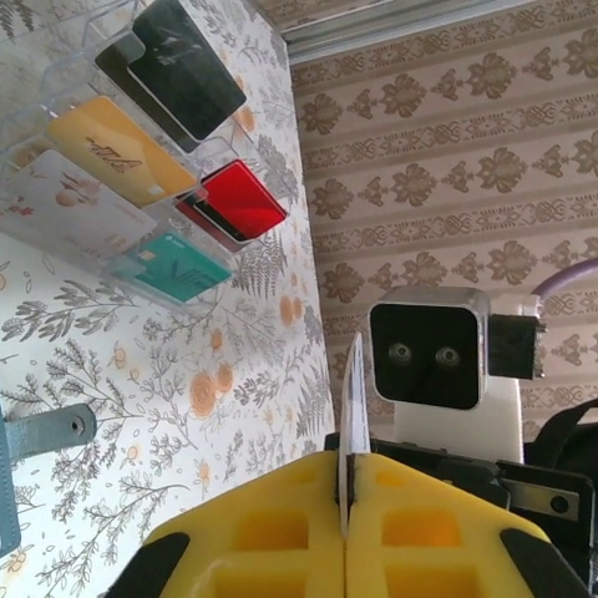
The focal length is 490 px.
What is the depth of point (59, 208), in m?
0.269
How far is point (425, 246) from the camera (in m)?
0.766
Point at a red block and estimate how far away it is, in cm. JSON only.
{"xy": [237, 199], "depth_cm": 36.1}
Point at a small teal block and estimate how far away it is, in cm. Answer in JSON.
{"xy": [168, 268], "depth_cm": 35.4}
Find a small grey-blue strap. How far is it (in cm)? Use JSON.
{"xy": [50, 430], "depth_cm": 25.5}
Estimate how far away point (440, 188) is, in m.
0.753
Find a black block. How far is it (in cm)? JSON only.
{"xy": [187, 62], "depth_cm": 27.7}
